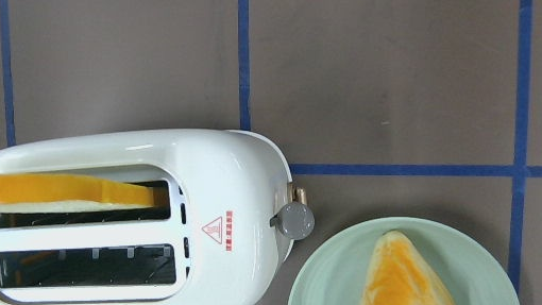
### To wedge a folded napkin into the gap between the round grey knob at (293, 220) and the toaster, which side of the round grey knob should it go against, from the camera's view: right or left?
left

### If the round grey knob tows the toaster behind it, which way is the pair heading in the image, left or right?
right

